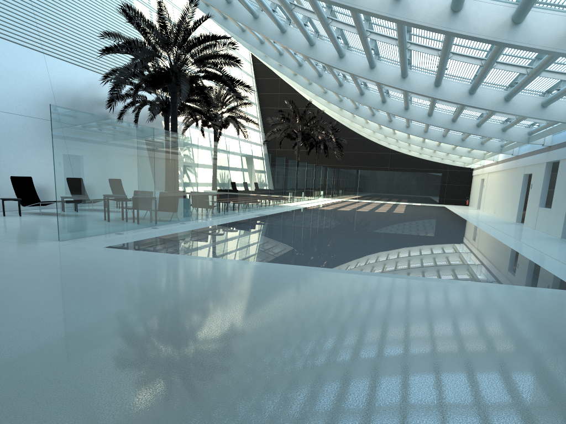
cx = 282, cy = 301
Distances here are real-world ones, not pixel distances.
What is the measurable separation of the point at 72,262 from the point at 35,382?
4.85 meters

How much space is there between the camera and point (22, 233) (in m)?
10.8

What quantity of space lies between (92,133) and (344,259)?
6.14 meters

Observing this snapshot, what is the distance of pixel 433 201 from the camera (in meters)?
42.0

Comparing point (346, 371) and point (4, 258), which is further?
point (4, 258)

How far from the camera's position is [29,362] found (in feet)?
12.1

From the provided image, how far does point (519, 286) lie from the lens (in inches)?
306

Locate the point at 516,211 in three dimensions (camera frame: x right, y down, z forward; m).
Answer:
(11.24, -4.33, 23.19)

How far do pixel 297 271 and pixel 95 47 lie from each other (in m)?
19.5

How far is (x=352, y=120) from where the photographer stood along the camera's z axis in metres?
31.5

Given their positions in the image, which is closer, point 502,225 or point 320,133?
point 502,225

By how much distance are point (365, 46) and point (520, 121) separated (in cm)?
710

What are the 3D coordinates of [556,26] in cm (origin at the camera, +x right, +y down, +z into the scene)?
(423, -425, 745)

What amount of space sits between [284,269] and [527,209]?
17283mm

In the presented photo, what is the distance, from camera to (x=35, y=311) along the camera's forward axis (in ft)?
16.5

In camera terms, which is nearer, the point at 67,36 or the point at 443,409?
the point at 443,409

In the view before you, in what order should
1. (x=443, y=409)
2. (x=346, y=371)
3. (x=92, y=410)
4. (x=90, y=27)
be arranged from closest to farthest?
(x=92, y=410)
(x=443, y=409)
(x=346, y=371)
(x=90, y=27)

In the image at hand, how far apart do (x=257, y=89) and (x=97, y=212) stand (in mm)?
38300

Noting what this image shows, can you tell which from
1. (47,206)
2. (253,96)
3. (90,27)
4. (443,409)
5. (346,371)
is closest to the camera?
(443,409)

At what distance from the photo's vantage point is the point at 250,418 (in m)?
3.00

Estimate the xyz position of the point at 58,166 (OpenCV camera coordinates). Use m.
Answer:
(-4.49, -2.71, 9.65)

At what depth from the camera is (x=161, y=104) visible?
68.1 feet

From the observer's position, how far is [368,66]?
13856 millimetres
